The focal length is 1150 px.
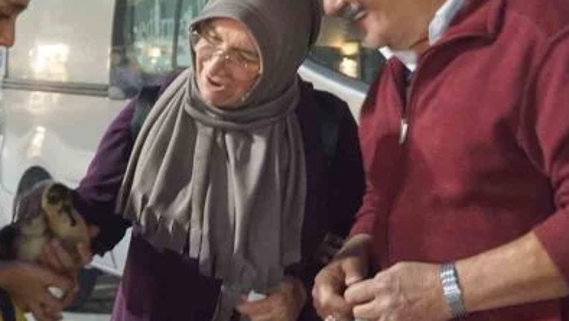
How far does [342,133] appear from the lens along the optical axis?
2.43 meters

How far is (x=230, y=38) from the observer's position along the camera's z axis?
2287 mm

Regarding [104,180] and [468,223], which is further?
[104,180]

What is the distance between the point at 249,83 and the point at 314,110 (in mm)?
190

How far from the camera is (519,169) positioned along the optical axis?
1.84 metres

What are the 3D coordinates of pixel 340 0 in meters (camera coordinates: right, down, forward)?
(0.10, -0.29, 2.06)

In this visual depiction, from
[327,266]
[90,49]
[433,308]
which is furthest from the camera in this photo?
[90,49]

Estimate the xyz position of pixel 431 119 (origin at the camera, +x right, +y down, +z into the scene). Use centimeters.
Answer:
(24, -7, 191)

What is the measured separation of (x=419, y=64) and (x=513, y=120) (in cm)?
21

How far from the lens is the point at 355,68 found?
432 centimetres

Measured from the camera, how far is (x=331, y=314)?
2024mm

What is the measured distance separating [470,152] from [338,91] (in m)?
2.47

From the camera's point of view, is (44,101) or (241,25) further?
(44,101)

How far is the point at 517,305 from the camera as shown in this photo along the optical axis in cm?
187

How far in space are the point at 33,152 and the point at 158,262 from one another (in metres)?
4.45

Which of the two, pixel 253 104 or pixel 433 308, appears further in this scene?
pixel 253 104

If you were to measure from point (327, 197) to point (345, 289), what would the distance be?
413 mm

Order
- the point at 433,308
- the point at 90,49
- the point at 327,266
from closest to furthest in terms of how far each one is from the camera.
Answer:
the point at 433,308, the point at 327,266, the point at 90,49

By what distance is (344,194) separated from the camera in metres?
2.42

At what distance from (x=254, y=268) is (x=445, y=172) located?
1.72ft

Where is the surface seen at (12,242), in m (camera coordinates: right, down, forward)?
(-0.54, 0.16, 2.26)

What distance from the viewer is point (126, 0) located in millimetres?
5902

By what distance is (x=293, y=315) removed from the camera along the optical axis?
7.48 ft
